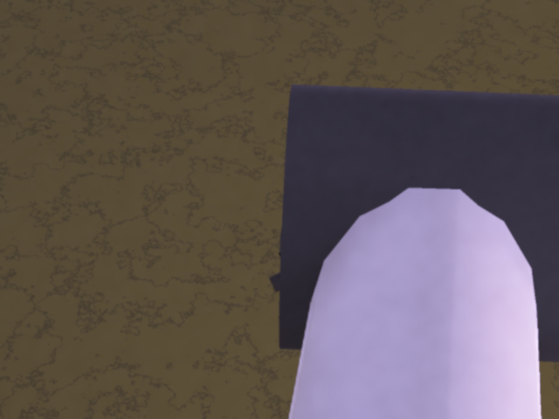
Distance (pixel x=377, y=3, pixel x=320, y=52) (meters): 0.2
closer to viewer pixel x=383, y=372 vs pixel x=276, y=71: pixel x=383, y=372
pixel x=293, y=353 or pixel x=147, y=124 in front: pixel x=293, y=353
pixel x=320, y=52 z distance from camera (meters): 2.4
